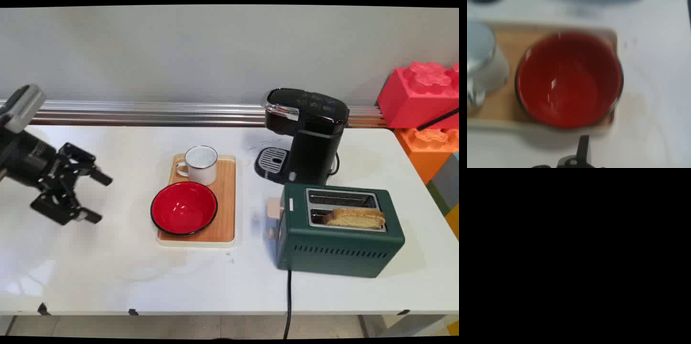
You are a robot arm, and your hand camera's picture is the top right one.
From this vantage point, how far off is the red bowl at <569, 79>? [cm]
39.2 centimeters
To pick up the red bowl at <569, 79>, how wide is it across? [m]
0.149 meters
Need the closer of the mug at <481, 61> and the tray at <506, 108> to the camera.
the mug
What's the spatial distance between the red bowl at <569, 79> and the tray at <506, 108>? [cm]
10.8 centimeters
